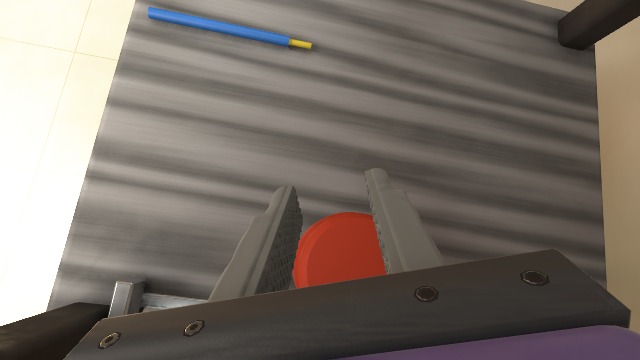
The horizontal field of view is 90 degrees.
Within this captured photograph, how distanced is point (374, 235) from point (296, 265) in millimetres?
80

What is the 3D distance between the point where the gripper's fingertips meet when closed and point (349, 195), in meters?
0.228

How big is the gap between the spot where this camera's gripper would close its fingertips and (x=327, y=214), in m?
0.220

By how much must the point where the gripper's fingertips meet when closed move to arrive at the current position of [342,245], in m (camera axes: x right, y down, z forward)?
(0.013, 0.049, 0.103)

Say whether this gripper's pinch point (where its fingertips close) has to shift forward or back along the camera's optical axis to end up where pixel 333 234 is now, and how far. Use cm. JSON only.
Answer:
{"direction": "forward", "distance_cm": 10.4}

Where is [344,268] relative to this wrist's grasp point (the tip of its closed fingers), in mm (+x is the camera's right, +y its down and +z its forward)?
(14, 69, 99)

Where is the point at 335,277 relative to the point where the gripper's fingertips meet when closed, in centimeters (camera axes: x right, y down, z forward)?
(0.6, 7.6, 9.7)

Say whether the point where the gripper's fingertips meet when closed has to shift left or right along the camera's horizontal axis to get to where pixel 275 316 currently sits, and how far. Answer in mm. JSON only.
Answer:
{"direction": "left", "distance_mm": 17}

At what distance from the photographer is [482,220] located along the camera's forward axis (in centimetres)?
43.2

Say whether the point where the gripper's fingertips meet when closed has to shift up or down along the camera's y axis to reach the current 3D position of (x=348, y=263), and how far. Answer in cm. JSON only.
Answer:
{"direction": "down", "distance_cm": 6.5}

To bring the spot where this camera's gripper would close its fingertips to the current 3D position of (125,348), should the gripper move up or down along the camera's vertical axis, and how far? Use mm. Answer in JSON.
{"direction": "down", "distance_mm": 27}

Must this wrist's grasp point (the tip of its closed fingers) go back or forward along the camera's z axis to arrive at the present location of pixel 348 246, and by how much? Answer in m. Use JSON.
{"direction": "forward", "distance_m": 0.103}

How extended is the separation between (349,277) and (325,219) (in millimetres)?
62

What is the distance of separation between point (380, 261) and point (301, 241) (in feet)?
0.257

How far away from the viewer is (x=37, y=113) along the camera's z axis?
1.132 m

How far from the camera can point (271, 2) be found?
0.446 meters

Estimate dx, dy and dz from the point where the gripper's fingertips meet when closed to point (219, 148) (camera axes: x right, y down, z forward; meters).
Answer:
(-0.133, -0.049, 0.213)

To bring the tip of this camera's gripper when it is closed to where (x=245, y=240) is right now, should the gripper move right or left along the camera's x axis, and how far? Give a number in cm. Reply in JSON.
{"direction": "left", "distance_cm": 3.8}

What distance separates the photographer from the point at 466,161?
44.5 cm

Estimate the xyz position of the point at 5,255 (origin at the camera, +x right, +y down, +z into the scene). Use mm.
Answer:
(-1022, 245, 1038)
